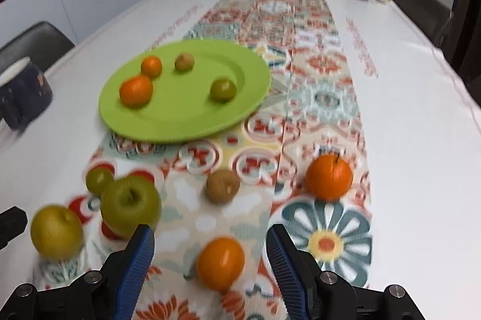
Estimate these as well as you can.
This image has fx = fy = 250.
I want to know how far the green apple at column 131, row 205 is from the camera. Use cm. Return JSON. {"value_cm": 17}
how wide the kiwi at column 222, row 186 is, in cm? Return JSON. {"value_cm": 3}
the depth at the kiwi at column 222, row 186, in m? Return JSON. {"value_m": 0.19}
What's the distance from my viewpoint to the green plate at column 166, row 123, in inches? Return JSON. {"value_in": 10}
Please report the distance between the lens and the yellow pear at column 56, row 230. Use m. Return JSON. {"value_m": 0.16}
